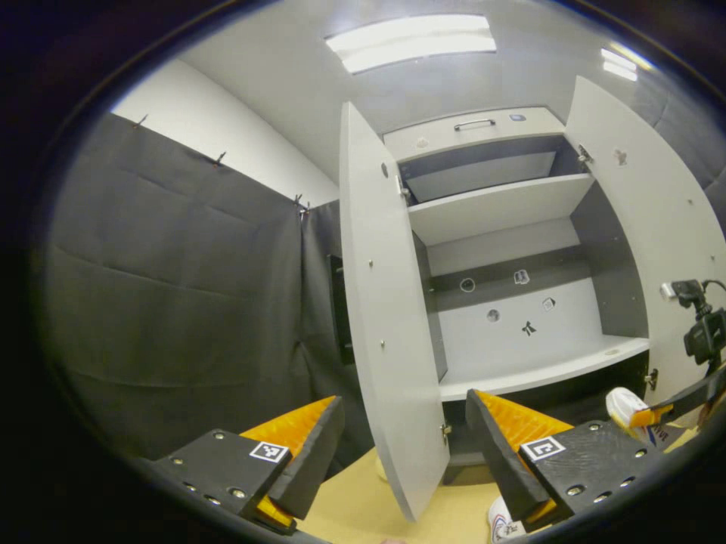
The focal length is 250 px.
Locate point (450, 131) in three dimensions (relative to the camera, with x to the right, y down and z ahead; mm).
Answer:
(231, -466, 556)

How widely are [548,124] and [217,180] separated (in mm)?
1336

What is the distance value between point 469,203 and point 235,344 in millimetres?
922

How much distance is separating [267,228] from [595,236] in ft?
4.238

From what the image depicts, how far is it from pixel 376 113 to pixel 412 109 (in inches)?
11.50

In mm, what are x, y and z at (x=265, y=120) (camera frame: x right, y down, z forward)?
(-953, -1516, 1639)

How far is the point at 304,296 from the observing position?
0.903m

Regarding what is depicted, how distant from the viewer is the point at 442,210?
1.721 feet

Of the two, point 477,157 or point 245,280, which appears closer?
point 477,157

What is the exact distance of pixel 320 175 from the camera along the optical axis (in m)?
2.243

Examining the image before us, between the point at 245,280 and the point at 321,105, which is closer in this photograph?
the point at 245,280

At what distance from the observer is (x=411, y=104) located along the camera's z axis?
1.433 metres

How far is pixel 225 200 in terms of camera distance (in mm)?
968

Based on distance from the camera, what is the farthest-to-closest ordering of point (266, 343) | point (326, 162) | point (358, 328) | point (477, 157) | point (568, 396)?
point (326, 162) > point (266, 343) > point (477, 157) > point (568, 396) > point (358, 328)

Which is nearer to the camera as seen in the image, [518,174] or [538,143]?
[538,143]

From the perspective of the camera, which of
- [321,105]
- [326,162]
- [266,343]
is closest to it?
[266,343]

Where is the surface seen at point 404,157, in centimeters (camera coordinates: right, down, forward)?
(10.3, -36.7, 60.4)

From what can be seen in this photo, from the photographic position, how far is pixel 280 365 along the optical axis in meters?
0.796

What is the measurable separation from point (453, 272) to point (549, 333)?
35.0 cm

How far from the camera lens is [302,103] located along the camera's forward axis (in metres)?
1.439

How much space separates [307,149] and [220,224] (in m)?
1.509

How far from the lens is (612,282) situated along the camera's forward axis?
0.341 meters

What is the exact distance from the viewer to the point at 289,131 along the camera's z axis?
172.6 centimetres
